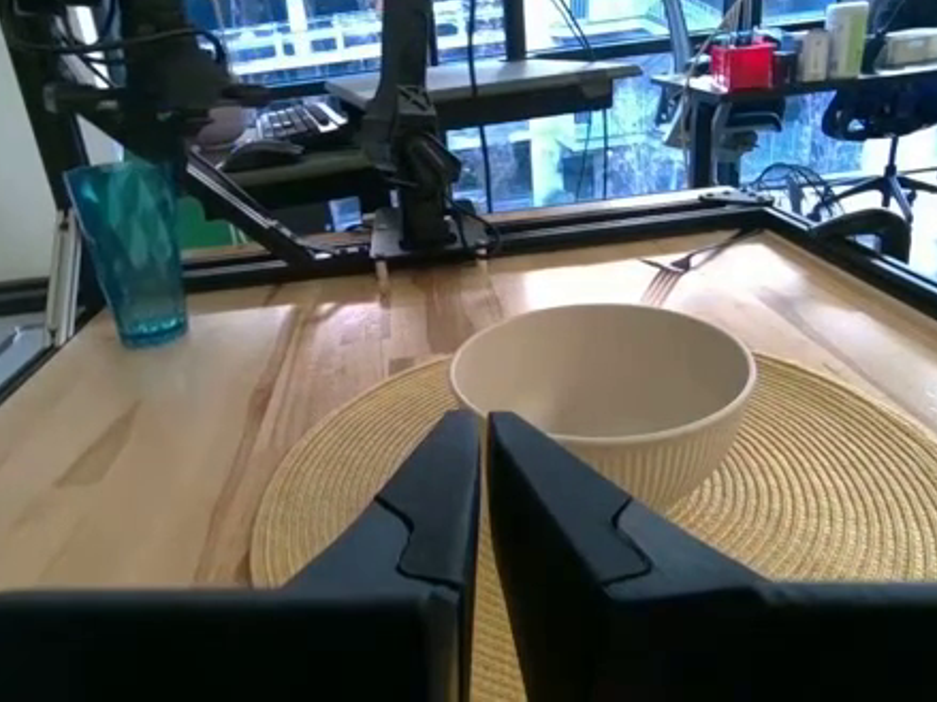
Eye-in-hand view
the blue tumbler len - 16.6 centimetres
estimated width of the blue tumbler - 7.6 centimetres
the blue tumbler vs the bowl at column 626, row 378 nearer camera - the bowl
